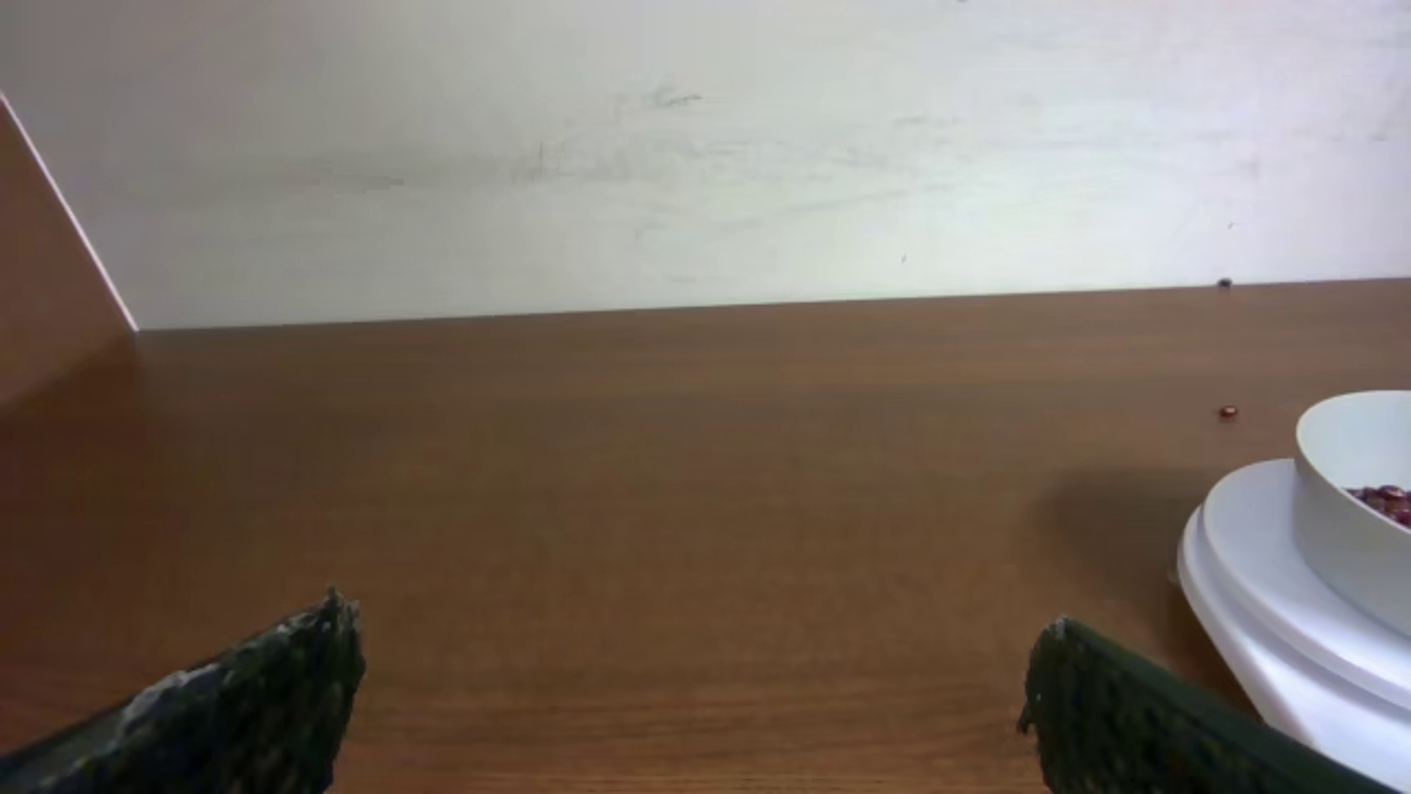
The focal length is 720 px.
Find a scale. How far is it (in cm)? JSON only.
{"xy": [1319, 662], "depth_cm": 24.7}
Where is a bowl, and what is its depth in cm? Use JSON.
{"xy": [1354, 428], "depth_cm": 29.4}
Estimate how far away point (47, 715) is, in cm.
29.8
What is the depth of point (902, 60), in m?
0.53
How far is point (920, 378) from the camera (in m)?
0.50
